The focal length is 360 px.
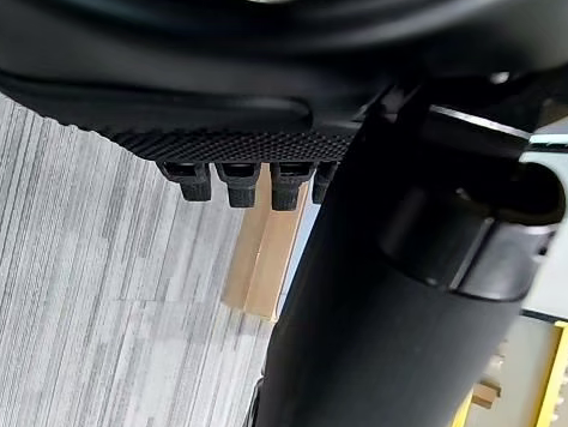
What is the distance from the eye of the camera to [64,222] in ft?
2.200

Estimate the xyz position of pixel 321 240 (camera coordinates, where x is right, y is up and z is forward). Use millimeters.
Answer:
(7, -6, 72)

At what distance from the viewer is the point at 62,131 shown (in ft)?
2.115

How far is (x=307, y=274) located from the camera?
7.6 cm

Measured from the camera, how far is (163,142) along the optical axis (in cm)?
10.1

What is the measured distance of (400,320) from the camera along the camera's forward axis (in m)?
0.065

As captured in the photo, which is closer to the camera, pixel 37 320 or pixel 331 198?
pixel 331 198

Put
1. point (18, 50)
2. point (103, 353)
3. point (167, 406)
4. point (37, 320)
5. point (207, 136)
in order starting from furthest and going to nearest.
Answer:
point (167, 406) > point (103, 353) > point (37, 320) > point (207, 136) > point (18, 50)

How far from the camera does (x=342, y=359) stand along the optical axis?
0.072 metres

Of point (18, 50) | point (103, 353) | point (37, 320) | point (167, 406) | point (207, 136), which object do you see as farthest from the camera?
point (167, 406)

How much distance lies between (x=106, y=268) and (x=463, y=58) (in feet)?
2.716

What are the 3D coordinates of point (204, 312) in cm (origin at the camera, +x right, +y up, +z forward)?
(-23.3, -29.3, 104.2)

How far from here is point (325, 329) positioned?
7.2 cm

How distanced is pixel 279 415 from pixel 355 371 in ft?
0.087

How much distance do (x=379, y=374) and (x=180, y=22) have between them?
0.069 metres

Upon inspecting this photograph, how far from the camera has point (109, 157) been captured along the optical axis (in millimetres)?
729

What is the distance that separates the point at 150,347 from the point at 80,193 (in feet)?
1.421

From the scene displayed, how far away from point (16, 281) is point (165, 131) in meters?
0.697

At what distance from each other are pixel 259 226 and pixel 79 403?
62.0cm

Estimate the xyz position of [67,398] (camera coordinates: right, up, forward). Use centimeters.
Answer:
(-45.8, -39.4, 73.1)

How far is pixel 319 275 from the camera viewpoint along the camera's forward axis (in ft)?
0.237

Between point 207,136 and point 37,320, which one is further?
point 37,320

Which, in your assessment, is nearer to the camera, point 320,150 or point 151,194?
point 320,150
